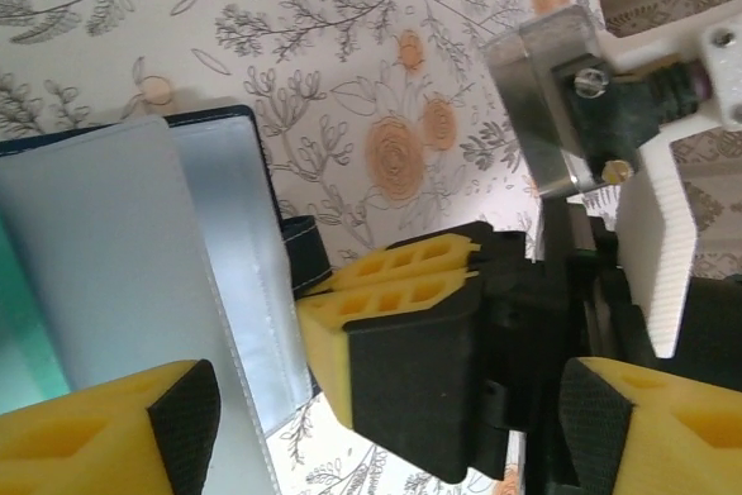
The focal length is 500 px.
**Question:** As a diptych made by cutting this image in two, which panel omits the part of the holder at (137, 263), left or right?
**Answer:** right

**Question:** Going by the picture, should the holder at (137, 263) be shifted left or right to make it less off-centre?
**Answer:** right

